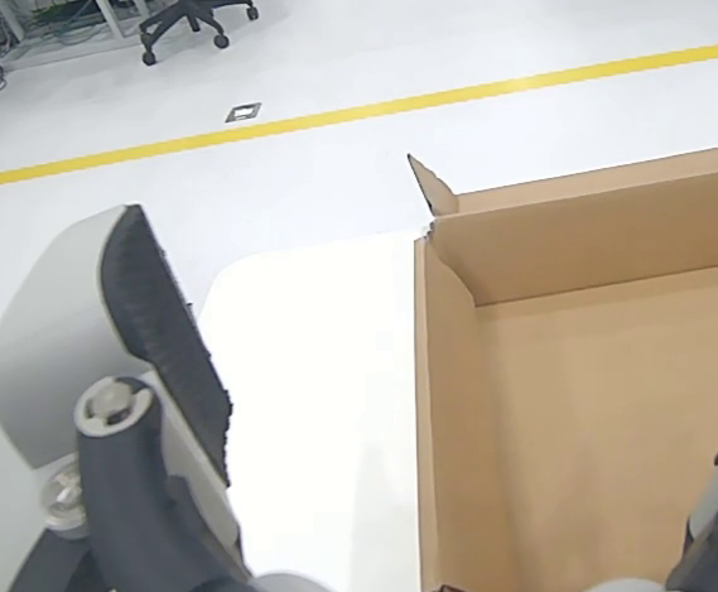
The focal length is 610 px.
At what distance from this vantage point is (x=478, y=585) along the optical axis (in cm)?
24.5

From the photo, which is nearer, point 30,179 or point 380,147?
point 380,147

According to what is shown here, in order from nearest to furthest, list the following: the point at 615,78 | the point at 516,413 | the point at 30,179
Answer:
the point at 516,413 → the point at 615,78 → the point at 30,179

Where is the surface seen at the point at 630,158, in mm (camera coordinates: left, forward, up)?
(-762, 1590, 385)

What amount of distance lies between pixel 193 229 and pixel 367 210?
0.55m

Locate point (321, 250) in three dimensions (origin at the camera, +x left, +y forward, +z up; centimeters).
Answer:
(3.1, 50.8, 3.8)

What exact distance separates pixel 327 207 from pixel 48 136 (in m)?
1.56

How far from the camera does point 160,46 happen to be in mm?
3163

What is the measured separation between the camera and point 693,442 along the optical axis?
29.7cm

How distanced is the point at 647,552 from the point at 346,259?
1.005 ft

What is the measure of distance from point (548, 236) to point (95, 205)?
207.3cm

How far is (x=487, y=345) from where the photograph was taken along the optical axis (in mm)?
383

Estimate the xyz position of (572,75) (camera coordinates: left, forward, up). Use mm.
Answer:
(-737, 1965, 768)

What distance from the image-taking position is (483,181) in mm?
1698

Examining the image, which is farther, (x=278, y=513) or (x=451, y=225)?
(x=451, y=225)

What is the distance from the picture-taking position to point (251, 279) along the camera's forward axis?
501 mm

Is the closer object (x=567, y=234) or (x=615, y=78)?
(x=567, y=234)

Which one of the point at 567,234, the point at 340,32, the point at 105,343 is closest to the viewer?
the point at 105,343

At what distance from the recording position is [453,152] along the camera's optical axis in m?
1.84

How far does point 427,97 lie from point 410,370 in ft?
6.15

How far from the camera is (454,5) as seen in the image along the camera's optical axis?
2.60m

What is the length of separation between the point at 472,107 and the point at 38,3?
3.32 meters

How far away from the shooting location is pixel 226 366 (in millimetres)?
446
